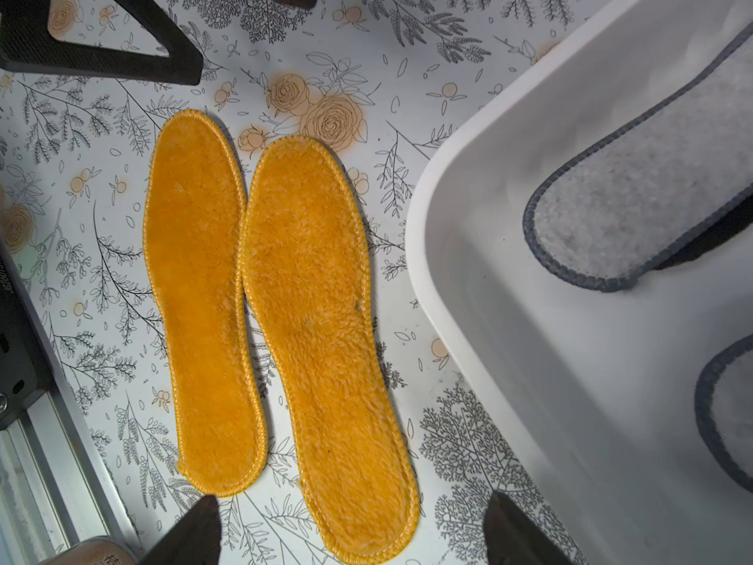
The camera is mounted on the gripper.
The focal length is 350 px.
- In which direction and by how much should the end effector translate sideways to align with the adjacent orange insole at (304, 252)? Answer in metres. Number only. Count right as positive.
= -0.028
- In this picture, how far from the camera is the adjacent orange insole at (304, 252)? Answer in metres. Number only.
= 0.214
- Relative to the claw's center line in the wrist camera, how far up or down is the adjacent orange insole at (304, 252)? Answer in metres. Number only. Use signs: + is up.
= 0.024
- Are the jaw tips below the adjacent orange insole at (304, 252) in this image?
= yes
